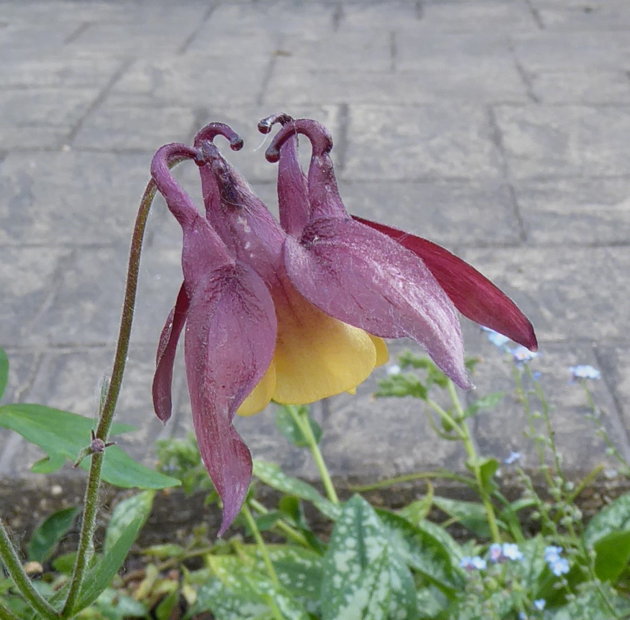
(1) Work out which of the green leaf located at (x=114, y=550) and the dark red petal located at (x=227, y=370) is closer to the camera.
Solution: dark red petal
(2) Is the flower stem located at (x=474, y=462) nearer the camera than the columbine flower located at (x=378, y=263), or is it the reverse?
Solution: columbine flower
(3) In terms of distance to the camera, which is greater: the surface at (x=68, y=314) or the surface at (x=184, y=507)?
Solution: surface at (x=68, y=314)
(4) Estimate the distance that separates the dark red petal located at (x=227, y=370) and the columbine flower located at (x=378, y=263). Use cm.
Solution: 2.3
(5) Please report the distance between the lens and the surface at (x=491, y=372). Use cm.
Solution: 36.1
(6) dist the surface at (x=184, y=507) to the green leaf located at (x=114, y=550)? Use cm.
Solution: 12.2
